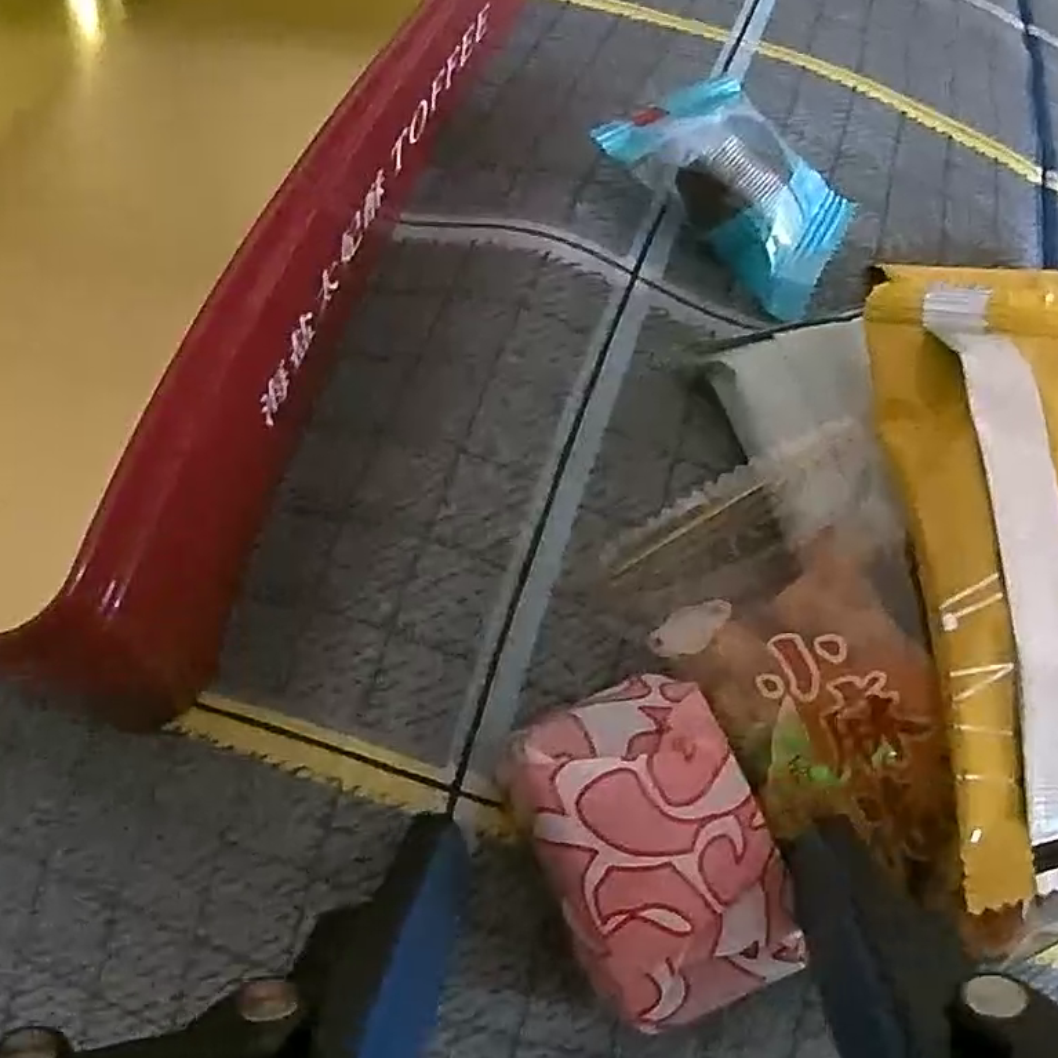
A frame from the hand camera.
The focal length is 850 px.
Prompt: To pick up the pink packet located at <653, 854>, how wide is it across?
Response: Close to 3.3 centimeters.

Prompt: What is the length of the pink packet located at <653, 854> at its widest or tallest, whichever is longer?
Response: About 5.1 centimeters.

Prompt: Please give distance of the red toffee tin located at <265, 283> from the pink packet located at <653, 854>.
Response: It comes to 9.9 centimeters.

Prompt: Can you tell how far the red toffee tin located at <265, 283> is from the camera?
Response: Maybe 10.8 centimeters.

